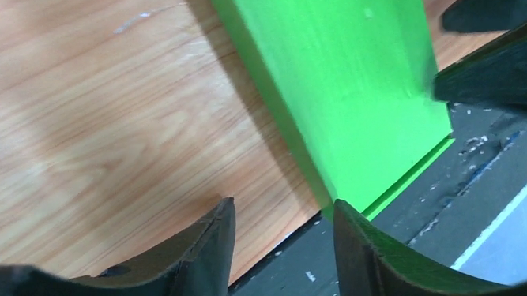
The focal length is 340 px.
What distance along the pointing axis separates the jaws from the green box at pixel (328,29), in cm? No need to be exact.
around 4 cm
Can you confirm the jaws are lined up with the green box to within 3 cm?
no
